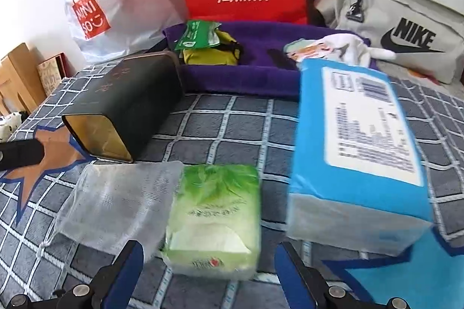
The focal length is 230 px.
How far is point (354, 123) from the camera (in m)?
0.12
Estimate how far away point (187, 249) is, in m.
0.13
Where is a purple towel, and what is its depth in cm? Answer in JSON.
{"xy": [257, 76], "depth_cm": 22.4}
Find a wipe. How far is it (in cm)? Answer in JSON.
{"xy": [358, 191], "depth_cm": 9.8}
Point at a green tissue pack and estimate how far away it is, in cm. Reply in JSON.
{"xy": [214, 228], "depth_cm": 13.6}
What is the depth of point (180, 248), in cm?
12.9
